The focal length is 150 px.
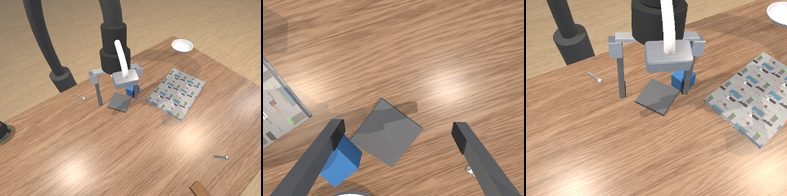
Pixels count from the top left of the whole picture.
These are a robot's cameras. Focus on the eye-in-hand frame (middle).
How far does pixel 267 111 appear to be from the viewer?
19.0cm

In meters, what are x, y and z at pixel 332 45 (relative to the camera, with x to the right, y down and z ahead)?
(-0.075, -0.065, 0.193)

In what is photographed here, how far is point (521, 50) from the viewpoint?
0.21 metres

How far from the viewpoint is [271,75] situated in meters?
0.18

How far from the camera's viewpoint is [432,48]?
203mm

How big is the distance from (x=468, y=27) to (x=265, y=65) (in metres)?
0.26

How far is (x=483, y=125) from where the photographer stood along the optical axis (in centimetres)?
22.9

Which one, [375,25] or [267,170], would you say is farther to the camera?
[267,170]

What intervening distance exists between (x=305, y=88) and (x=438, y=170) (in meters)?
0.23

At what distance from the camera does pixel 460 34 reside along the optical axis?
20.3 cm

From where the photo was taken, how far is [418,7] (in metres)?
0.19

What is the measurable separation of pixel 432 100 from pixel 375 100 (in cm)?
7.9

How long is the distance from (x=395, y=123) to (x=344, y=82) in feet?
0.29

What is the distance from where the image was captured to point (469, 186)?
0.25 metres

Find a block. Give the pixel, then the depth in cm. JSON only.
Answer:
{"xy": [342, 162], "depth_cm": 18.1}

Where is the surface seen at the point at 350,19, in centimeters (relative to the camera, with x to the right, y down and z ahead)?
(-5.3, -9.6, 19.0)

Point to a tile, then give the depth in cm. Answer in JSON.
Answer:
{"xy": [386, 133], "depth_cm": 21.2}

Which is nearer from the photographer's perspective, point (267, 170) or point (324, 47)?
point (324, 47)
